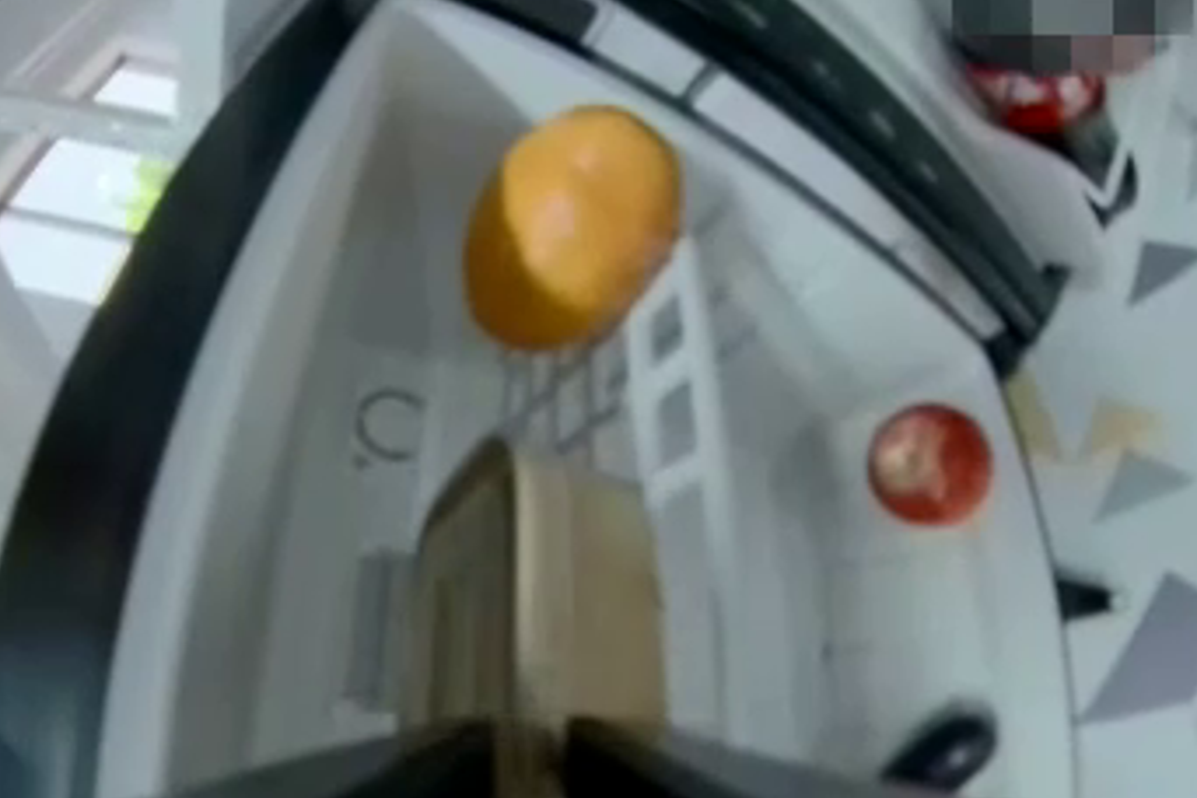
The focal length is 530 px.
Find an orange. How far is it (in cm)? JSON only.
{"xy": [575, 222], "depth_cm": 14.7}
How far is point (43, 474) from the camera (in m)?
0.063
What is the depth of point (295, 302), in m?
0.116
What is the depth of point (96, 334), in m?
0.073
